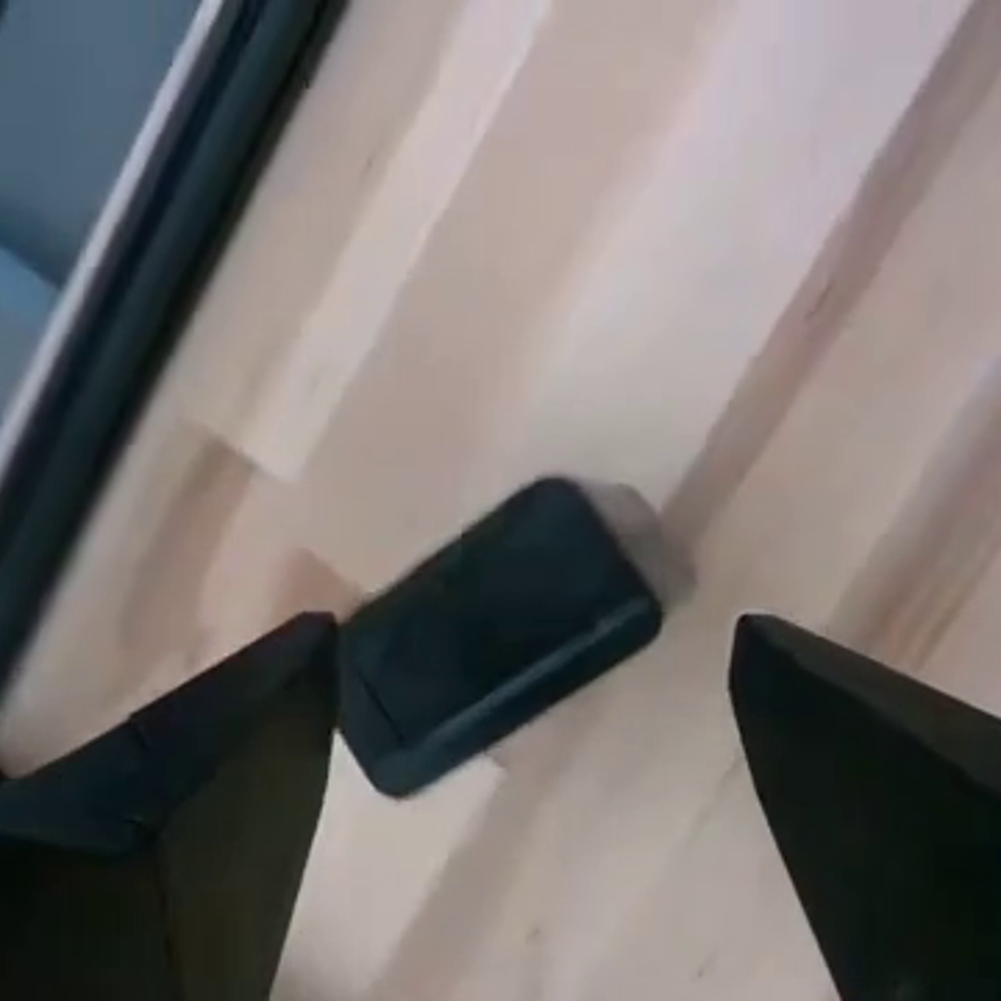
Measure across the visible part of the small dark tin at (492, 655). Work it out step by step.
True size ≈ 3.0 cm
Opposite edges: (429, 560), (532, 715)
Size in pixels = sqrt((532 - 429)^2 + (715 - 560)^2) = 186 px
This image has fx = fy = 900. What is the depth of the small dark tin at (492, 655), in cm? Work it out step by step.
Distance = focal length * true size / size in pixels = 900 * 3.0 / 186 = 14.5 cm
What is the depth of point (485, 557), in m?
0.145
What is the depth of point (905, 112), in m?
0.197
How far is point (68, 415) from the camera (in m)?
0.246
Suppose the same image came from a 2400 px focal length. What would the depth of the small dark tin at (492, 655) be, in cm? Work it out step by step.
Distance = focal length * true size / size in pixels = 2400 * 3.0 / 186 = 38.7 cm
